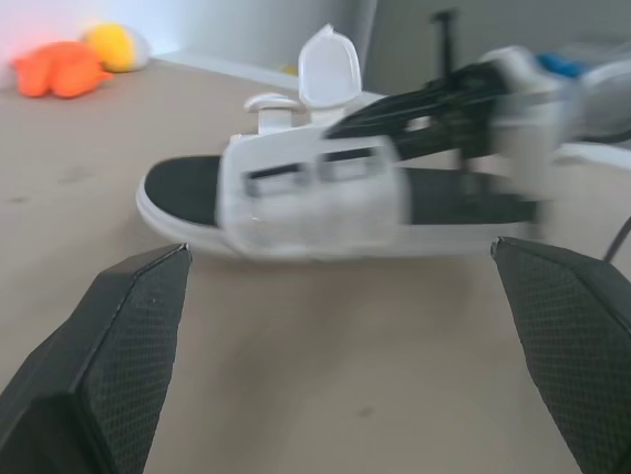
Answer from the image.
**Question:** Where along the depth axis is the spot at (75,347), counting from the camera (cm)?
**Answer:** 5.9 cm.

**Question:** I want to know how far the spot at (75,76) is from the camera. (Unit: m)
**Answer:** 0.512 m.

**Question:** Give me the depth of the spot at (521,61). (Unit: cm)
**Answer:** 23.0 cm.

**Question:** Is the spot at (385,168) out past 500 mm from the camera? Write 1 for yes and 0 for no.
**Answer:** 0

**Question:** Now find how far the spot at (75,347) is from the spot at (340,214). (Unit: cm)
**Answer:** 16.4 cm.

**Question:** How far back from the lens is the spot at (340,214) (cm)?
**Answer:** 21.5 cm.

